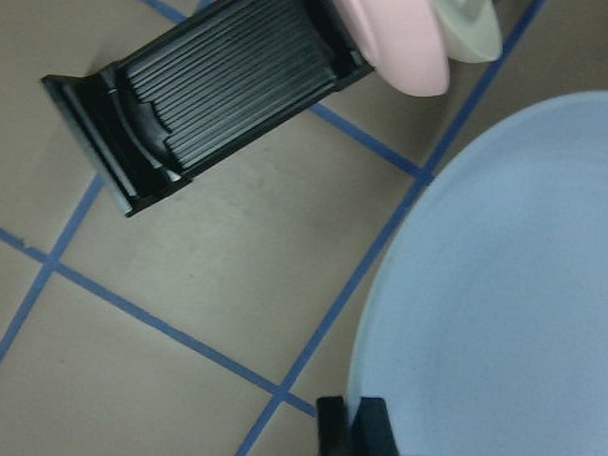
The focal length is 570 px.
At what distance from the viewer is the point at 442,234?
0.662ft

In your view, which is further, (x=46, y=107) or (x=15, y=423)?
(x=15, y=423)

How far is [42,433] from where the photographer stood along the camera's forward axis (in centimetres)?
54.0

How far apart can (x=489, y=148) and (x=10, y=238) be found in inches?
17.89

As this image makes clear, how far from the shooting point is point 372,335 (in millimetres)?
193

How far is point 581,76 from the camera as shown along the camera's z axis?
0.502 metres

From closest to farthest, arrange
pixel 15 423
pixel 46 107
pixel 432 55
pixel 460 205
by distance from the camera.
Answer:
pixel 460 205 < pixel 432 55 < pixel 46 107 < pixel 15 423

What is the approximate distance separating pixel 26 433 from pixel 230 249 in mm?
261

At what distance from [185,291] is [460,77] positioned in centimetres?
30.9

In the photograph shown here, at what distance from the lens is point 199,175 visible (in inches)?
19.88

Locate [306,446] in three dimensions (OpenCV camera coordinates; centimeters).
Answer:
(0.2, 21.0, 55.2)

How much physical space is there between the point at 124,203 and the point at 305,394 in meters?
0.246

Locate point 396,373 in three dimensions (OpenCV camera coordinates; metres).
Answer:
(0.032, 0.050, 0.199)

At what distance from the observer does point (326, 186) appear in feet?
1.675

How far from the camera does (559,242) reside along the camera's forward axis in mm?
217

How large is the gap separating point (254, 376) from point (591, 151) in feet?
1.312

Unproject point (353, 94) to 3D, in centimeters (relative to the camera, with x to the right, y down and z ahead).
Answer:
(4.3, -11.6, 49.8)

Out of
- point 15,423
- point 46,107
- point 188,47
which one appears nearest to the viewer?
point 188,47

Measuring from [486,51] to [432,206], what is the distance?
0.273 metres

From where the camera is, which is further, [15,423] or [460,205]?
[15,423]

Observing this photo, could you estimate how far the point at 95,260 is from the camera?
0.514 meters

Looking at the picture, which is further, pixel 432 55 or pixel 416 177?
pixel 416 177

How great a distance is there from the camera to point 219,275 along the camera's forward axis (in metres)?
0.521
